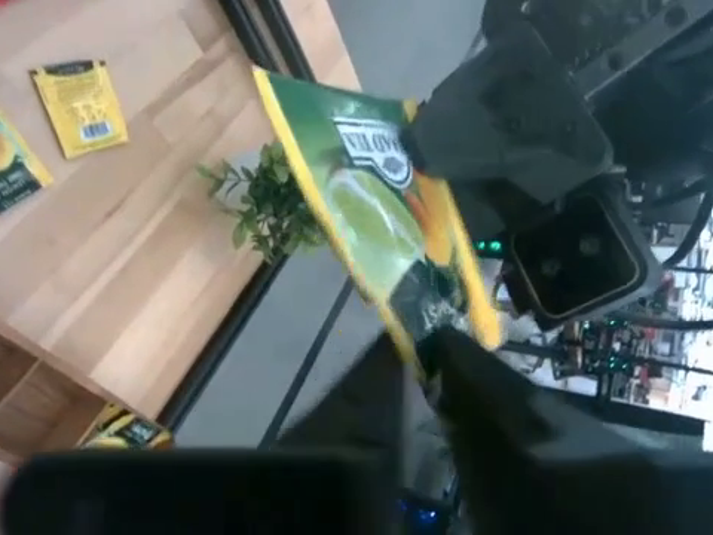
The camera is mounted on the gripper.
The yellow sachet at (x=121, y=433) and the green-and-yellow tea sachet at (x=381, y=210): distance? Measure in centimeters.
I'd say 42.0 centimeters.
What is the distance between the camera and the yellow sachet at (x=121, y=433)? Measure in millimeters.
Maybe 436 millimeters.
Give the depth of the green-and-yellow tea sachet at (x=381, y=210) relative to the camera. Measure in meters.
0.116 meters or so.
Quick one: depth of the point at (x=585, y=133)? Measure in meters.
0.161 meters.
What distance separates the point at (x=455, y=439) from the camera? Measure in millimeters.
84 millimeters.
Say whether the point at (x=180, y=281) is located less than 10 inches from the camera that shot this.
no
